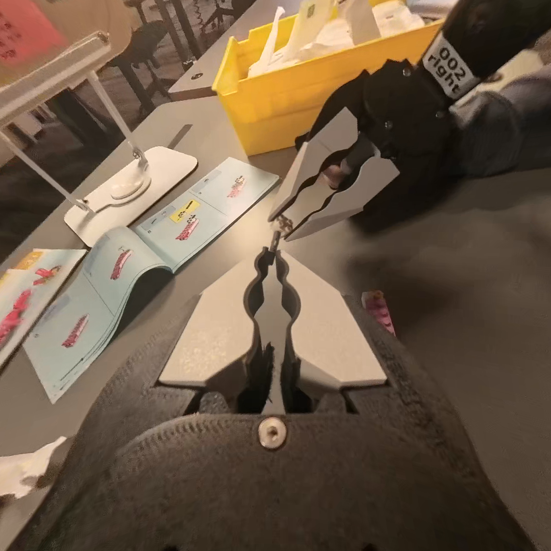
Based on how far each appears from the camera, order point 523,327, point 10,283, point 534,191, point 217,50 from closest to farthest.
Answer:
point 523,327, point 534,191, point 10,283, point 217,50

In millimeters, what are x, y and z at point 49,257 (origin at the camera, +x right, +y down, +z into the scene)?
(-349, -27, 357)

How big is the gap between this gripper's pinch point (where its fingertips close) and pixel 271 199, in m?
0.185

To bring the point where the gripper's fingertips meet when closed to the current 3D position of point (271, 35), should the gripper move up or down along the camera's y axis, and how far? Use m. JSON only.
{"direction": "up", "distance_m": 0.354}

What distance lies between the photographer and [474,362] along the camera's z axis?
17.0 cm

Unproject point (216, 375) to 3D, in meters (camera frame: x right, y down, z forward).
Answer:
(-0.017, 0.028, 0.065)

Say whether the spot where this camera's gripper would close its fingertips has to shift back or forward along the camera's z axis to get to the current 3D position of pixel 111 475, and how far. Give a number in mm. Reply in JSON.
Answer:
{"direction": "back", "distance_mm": 108}

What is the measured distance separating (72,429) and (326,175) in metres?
0.349

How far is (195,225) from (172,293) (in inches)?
4.05

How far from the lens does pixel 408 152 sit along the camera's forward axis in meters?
0.179

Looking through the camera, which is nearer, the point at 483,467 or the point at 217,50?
the point at 483,467

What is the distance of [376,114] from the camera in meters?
0.174

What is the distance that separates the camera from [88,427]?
0.054 metres

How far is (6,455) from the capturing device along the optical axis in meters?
0.216

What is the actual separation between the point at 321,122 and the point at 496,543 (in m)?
0.208

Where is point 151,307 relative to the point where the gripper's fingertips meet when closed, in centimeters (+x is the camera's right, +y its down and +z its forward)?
(-14.3, 5.2, 11.4)

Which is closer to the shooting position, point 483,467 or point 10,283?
point 483,467

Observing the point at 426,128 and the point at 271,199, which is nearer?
the point at 426,128

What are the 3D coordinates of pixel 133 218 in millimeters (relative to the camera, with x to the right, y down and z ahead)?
(-221, -89, 359)

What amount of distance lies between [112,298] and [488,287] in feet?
1.221

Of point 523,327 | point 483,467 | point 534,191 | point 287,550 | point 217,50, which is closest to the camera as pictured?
point 287,550

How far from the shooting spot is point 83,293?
29.7 cm

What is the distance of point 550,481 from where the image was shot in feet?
0.435

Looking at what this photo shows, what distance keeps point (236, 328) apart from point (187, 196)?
339mm

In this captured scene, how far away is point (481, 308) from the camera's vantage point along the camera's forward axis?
187mm

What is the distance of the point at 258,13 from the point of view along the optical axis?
806 mm

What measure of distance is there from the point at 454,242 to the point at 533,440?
6.11 inches
